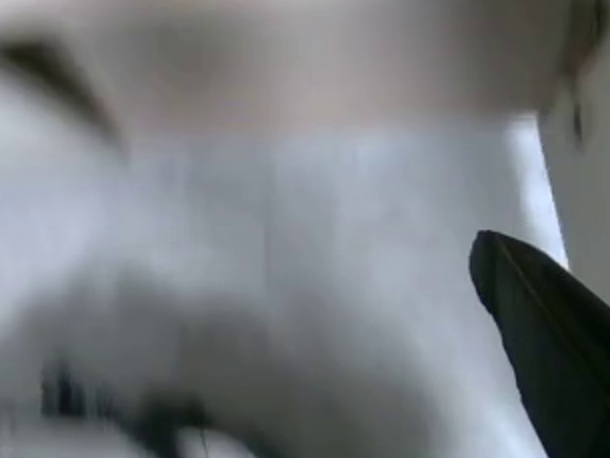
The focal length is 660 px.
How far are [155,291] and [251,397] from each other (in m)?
0.16

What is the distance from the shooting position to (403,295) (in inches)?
27.66

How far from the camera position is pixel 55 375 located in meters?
0.74

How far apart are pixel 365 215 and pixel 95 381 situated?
361mm

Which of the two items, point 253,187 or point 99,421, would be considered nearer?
point 99,421

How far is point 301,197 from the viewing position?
72.6cm

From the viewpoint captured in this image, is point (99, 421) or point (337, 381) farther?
point (337, 381)

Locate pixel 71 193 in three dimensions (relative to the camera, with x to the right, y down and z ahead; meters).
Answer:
(-0.280, -0.044, 0.764)

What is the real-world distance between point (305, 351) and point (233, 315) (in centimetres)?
8.8

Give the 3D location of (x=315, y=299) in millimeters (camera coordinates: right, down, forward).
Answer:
(9, 75, 715)

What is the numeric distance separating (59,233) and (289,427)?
1.156 feet

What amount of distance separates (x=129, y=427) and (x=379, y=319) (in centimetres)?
30.0

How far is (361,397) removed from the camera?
2.278ft

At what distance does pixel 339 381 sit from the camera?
0.70 metres

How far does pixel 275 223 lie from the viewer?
728mm

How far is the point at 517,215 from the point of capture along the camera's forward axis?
69.5 centimetres

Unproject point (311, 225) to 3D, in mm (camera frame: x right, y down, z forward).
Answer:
(4, -4, 723)

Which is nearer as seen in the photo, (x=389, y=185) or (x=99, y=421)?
(x=99, y=421)

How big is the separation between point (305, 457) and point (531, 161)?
374 mm

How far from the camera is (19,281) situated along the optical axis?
76.4cm

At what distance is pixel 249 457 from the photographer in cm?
49.7
